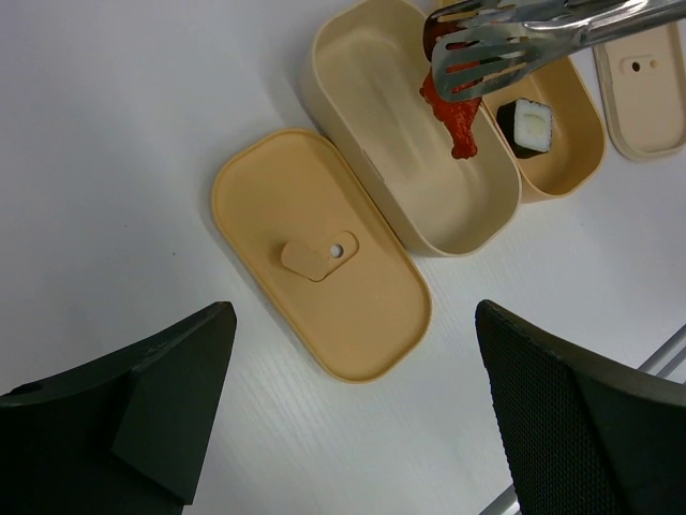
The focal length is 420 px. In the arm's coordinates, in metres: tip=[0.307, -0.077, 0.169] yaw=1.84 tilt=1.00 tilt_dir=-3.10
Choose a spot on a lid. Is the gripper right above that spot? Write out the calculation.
Lid: at (294, 211)
Spot straight below the gripper: (284, 304)
Gap right in the image ≈ 0.006 m
Gap up in the image ≈ 0.065 m
Image right, in the arm's axes = (cos(yaw), sin(yaw)) = (cos(1.84), sin(1.84)) = (-0.266, 0.964)
Image up, in the arm's axes = (-sin(yaw), cos(yaw)) = (-0.964, -0.266)
Move = gap right × image right + gap up × image up = 0.006 × (-0.266, 0.964) + 0.065 × (-0.964, -0.266) = (-0.064, -0.012) m
New position = tip + move = (0.307, -0.077) + (-0.064, -0.012) = (0.243, -0.089) m
Length of the move = √((-0.064)² + (-0.012)²) = 0.065 m
Lined up (within 0.02 m)? 0.065 ≥ 0.02, so no
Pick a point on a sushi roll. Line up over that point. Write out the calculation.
Sushi roll: at (525, 120)
Spot straight below the gripper: (284, 304)
Gap right in the image ≈ 0.192 m
Gap up in the image ≈ 0.146 m
Image right, in the arm's axes = (cos(yaw), sin(yaw)) = (cos(1.84), sin(1.84)) = (-0.266, 0.964)
Image up, in the arm's axes = (-sin(yaw), cos(yaw)) = (-0.964, -0.266)
Move = gap right × image right + gap up × image up = 0.192 × (-0.266, 0.964) + 0.146 × (-0.964, -0.266) = (-0.192, 0.146) m
New position = tip + move = (0.307, -0.077) + (-0.192, 0.146) = (0.115, 0.069) m
Length of the move = √((-0.192)² + 0.146²) = 0.241 m
Lined up before the move (within 0.02 m)? 0.241 ≥ 0.02, so no
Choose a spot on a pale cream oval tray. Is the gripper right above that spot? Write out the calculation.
Pale cream oval tray: at (444, 204)
Spot straight below the gripper: (284, 304)
Gap right in the image ≈ 0.130 m
Gap up in the image ≈ 0.078 m
Image right, in the arm's axes = (cos(yaw), sin(yaw)) = (cos(1.84), sin(1.84)) = (-0.266, 0.964)
Image up, in the arm's axes = (-sin(yaw), cos(yaw)) = (-0.964, -0.266)
Move = gap right × image right + gap up × image up = 0.130 × (-0.266, 0.964) + 0.078 × (-0.964, -0.266) = (-0.110, 0.105) m
New position = tip + move = (0.307, -0.077) + (-0.110, 0.105) = (0.197, 0.028) m
Length of the move = √((-0.110)² + 0.105²) = 0.152 m
Lined up (within 0.02 m)? 0.152 ≥ 0.02, so no
